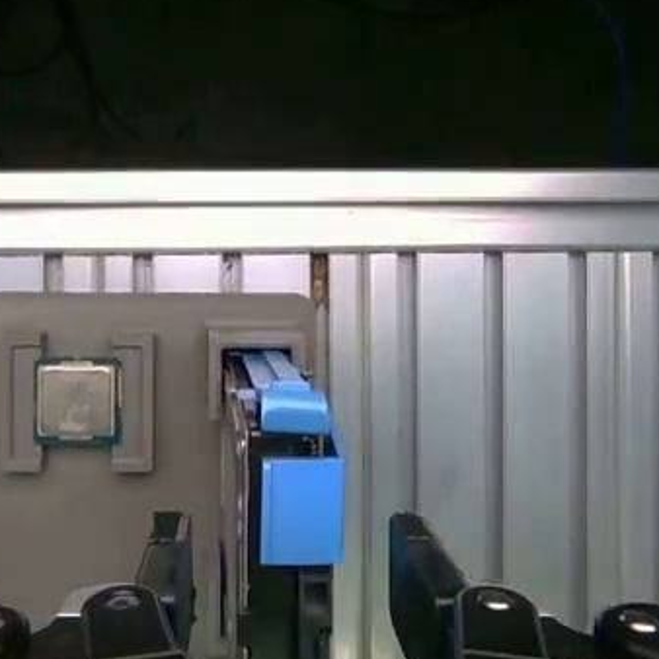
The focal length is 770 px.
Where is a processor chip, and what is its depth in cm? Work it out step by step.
Position in the image: (77, 390)
Opposite edges: (77, 359), (77, 443)
Size in pixels = 443 − 359 = 84 px
Physical size ≈ 3.6 cm
Depth = focal length × physical size / size in pixels = 770 × 3.6 / 84 = 33.0 cm
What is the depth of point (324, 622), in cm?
19.3
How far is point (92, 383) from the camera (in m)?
0.324
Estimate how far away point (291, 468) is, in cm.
18.9
